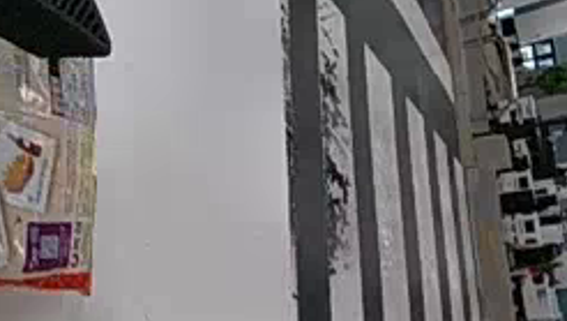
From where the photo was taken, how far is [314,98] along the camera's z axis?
260.2 cm

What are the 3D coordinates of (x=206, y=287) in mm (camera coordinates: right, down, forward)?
(-67, 111, 433)

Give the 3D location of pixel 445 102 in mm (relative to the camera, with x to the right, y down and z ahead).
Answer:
(1934, -679, 5962)

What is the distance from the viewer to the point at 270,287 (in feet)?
1.705

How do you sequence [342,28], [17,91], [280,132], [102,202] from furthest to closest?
[342,28], [280,132], [102,202], [17,91]

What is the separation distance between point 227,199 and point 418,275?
11.453 feet

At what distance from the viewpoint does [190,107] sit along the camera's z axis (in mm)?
464

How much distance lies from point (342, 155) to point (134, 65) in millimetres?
2413

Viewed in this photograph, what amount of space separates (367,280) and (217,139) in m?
2.459

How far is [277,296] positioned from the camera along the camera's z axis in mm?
528

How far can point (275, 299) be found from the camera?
524mm

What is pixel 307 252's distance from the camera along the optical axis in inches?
87.80

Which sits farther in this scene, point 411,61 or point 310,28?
point 411,61

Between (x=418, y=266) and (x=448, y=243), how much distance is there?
4.004 feet

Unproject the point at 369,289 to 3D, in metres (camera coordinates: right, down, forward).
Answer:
(0.496, 0.741, 2.807)

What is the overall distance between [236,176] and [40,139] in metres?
0.267

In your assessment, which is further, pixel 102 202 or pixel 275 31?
pixel 275 31

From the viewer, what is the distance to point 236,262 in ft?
1.569

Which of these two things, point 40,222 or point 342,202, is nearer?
point 40,222

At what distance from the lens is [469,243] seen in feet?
18.826

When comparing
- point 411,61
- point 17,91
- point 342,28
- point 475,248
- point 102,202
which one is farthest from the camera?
point 475,248

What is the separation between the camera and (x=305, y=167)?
2354 mm

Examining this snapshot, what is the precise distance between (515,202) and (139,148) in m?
9.166
